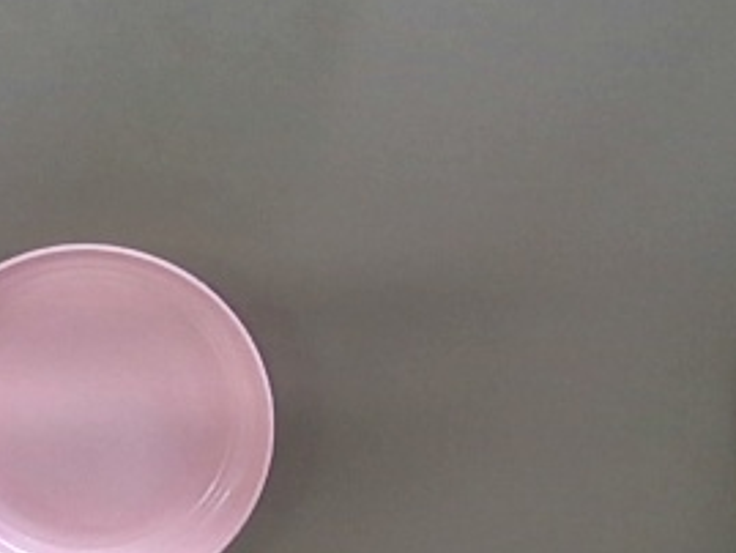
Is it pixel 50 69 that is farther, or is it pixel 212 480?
pixel 212 480

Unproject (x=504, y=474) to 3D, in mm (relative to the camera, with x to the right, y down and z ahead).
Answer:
(74, 111, 625)

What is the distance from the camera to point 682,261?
625mm

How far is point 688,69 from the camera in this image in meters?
0.608

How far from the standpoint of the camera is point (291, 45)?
562 mm

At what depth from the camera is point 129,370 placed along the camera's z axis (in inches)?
22.52

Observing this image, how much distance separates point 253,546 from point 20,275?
0.201 meters

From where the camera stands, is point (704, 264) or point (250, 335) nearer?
point (250, 335)

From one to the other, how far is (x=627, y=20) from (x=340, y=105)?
0.534ft

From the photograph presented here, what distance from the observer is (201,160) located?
0.563 meters

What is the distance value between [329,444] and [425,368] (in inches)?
2.69

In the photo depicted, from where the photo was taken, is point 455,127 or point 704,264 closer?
point 455,127

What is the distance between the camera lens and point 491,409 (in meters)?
0.618

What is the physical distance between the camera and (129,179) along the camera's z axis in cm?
55.7

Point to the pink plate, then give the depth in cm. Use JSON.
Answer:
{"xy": [83, 420], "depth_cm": 57.2}

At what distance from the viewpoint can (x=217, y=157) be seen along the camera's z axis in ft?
1.852

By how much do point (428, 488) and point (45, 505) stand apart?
0.215 m

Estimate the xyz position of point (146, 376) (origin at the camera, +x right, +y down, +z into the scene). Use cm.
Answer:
(-12.2, 5.5, 57.4)
